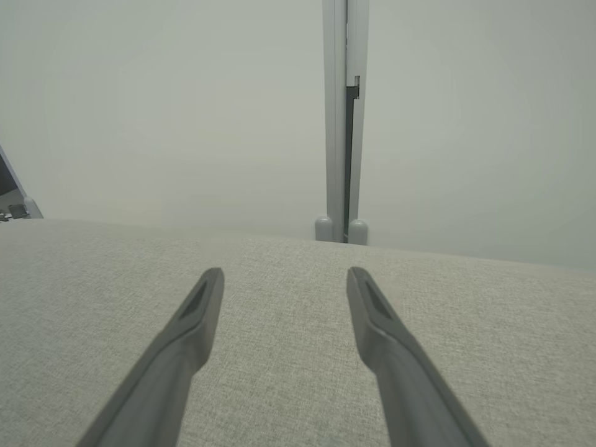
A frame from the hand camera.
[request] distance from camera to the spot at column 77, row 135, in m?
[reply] 0.776 meters
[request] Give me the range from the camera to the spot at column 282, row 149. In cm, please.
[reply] 63.5 centimeters
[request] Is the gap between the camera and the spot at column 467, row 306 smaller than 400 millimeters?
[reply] Yep
